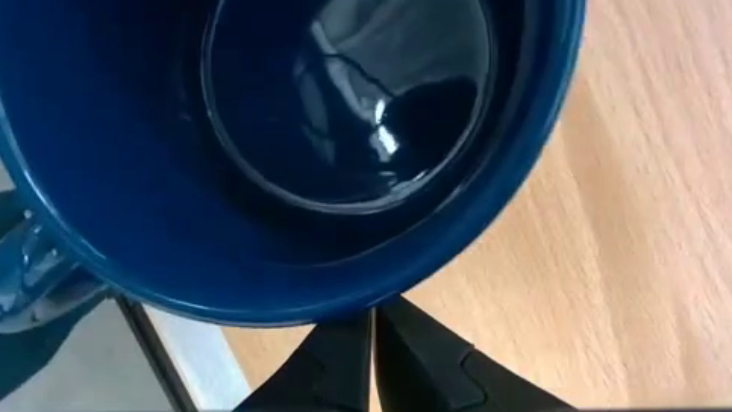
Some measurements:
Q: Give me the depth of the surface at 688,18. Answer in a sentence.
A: The surface at 688,18 lies at roughly 13.6 cm from the camera.
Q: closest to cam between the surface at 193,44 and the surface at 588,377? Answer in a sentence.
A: Of the surface at 193,44 and the surface at 588,377, the camera is closer to the surface at 193,44.
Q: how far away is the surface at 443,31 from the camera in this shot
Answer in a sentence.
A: In this image, the depth of the surface at 443,31 is roughly 13.0 cm.
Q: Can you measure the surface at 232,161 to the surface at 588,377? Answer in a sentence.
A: The surface at 588,377 lies at a distance from the surface at 232,161 of about 12.7 cm.
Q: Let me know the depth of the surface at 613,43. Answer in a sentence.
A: The range from the camera to the surface at 613,43 is 14.1 cm.
